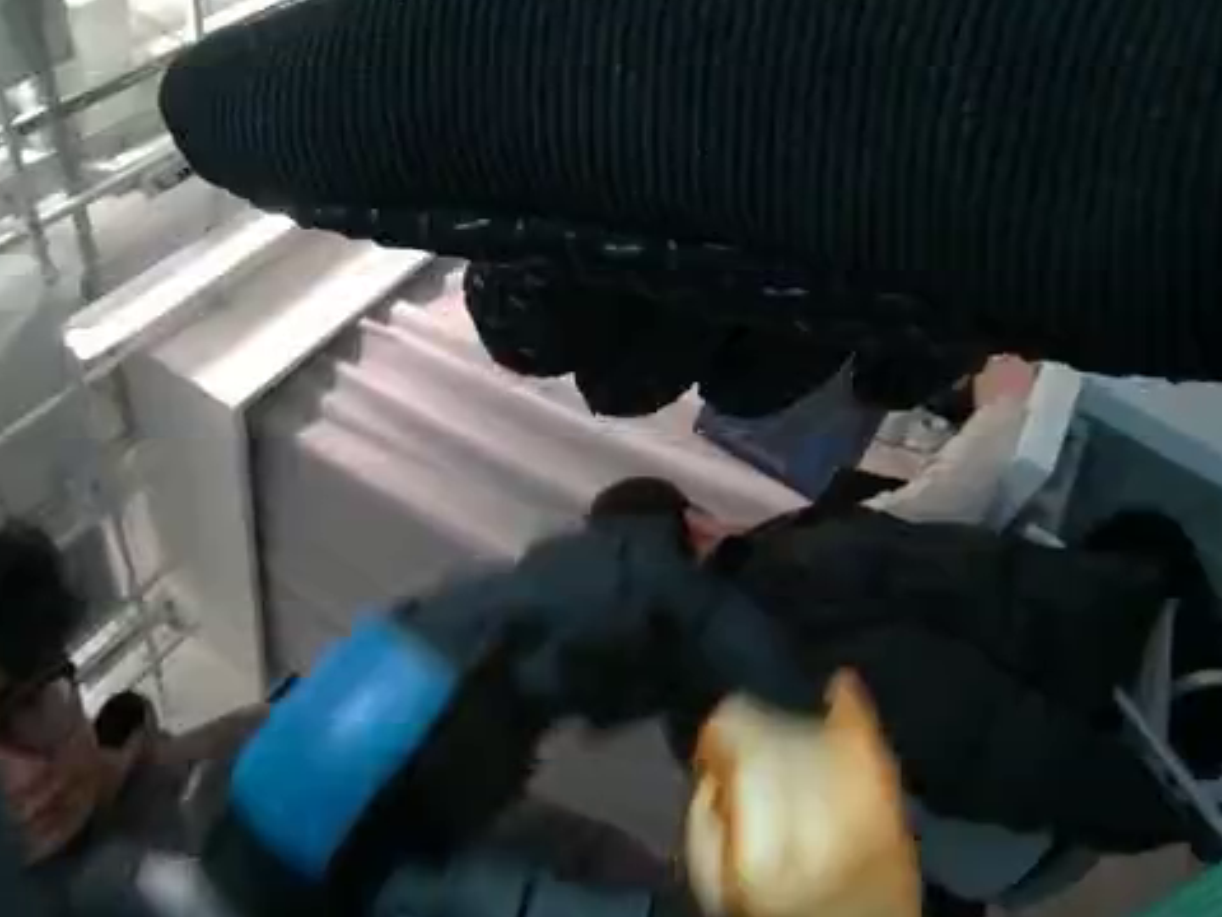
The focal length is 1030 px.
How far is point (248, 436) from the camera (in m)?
3.055
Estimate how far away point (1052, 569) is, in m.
1.164
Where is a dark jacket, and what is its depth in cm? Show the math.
Position in the image: (989, 643)
Edges: (912, 795), (965, 528)
Size in the image = √((965 − 912)² + (795 − 528)²) = 272 px
Actual size ≈ 31.0 cm
Distance = focal length × actual size / size in the image = 1030 × 31.0 / 272 = 117.4 cm
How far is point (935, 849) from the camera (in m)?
1.350
